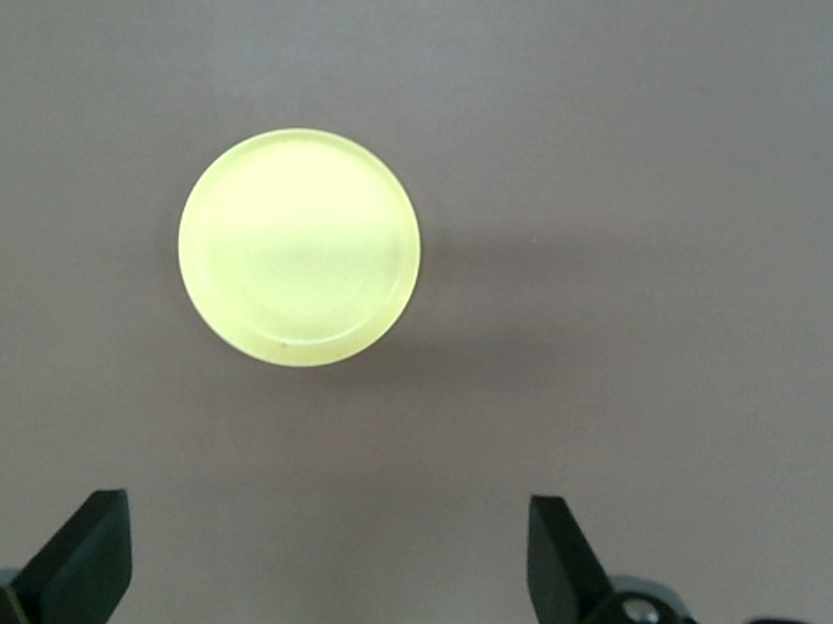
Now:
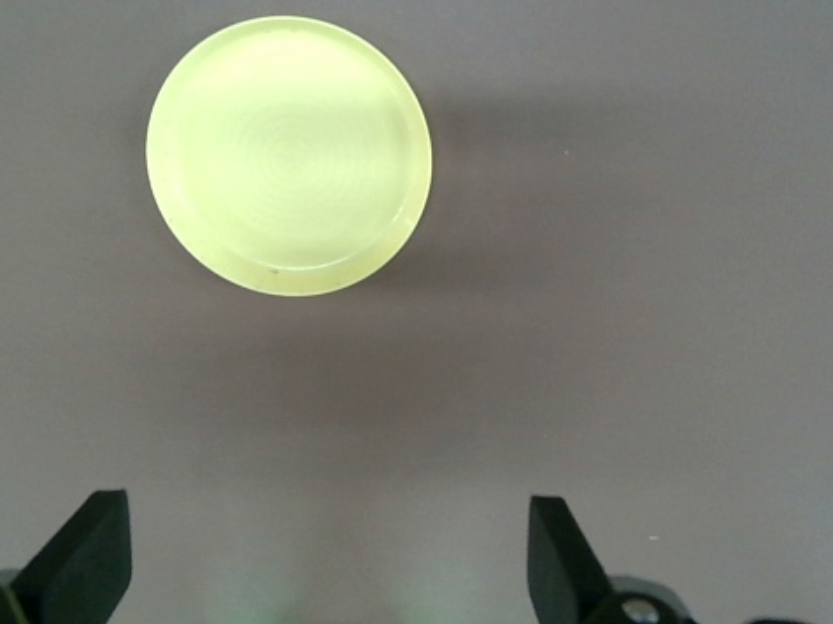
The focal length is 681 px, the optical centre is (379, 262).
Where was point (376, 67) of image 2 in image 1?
[372, 171]
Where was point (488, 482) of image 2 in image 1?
[476, 550]
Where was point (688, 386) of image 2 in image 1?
[655, 454]
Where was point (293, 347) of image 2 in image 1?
[297, 416]
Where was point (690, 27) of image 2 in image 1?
[630, 139]
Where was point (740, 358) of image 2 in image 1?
[701, 427]
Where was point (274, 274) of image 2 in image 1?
[282, 347]
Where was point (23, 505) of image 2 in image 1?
hidden
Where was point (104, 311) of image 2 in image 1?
[130, 380]
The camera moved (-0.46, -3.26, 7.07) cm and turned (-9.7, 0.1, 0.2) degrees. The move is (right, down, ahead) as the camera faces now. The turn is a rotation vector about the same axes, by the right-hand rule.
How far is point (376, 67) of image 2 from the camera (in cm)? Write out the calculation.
Match in image 1: (372, 171)
Lens distortion: small
Without the rotation = (372, 171) rotated by (9.7, -0.1, -0.2) degrees = (370, 50)
Parallax in y = 50 − 67 = -17 px
Pixels from centre = 50 − 262 = -212 px
Depth = (focal length × move down − pixels from centre × move ahead) ÷ parallax = (681 × (-3.26) − (-212) × 7.07) ÷ (-17) = (-2220.06 − (-1498.84)) ÷ (-17) = -721.22 ÷ (-17) = 42.4 cm
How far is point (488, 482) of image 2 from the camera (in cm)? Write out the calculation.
Match in image 1: (476, 550)
Lens distortion: small
Without the rotation = (476, 550) rotated by (9.7, -0.1, -0.2) degrees = (470, 422)
Parallax in y = 422 − 482 = -60 px
Pixels from centre = 422 − 262 = 160 px
Depth = (focal length × move down − pixels from centre × move ahead) ÷ parallax = (681 × (-3.26) − 160 × 7.07) ÷ (-60) = (-2220.06 − 1131.2) ÷ (-60) = -3351.26 ÷ (-60) = 55.9 cm
